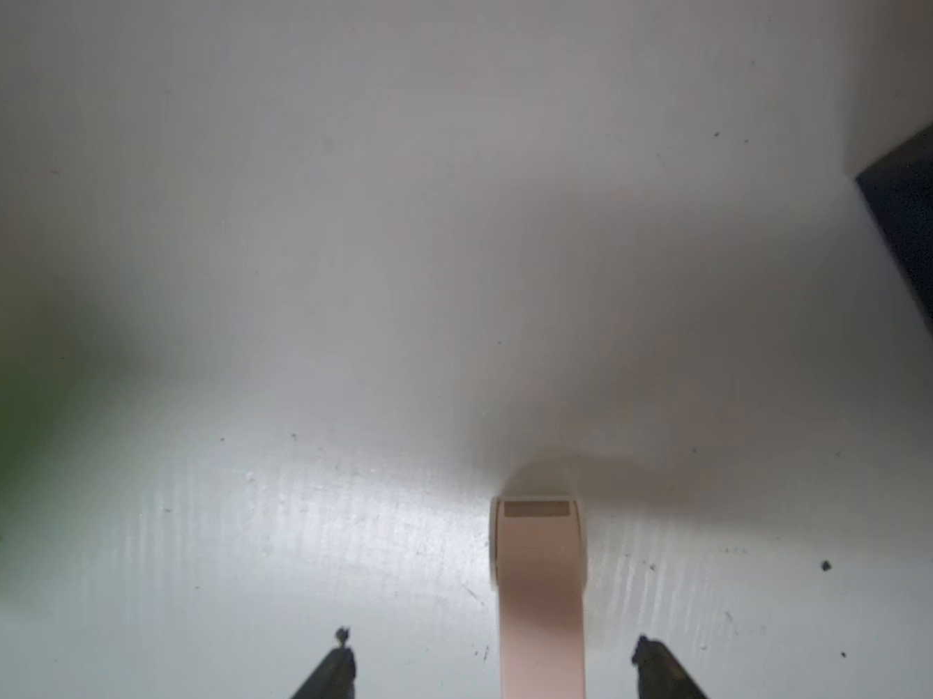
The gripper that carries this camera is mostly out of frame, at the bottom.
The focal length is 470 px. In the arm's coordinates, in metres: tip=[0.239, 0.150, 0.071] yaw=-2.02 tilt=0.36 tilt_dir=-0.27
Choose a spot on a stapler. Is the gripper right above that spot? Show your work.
Stapler: at (542, 651)
Going straight down, the gripper lands at: (497, 607)
Gap right in the image ≈ 0.011 m
Gap up in the image ≈ -0.010 m
Image right, in the arm's axes = (cos(yaw), sin(yaw)) = (cos(-2.02), sin(-2.02)) = (-0.434, -0.901)
Image up, in the arm's axes = (-sin(yaw), cos(yaw)) = (0.901, -0.434)
Move = gap right · image right + gap up · image up = 0.011 · (-0.434, -0.901) + (-0.010) · (0.901, -0.434) = (-0.014, -0.006) m
Goal = tip + move = (0.239, 0.150) + (-0.014, -0.006) = (0.225, 0.144) m
Length of the move = √((-0.014)² + (-0.006)²) = 0.015 m
Lined up (within 0.02 m)? 0.015 < 0.02, so yes
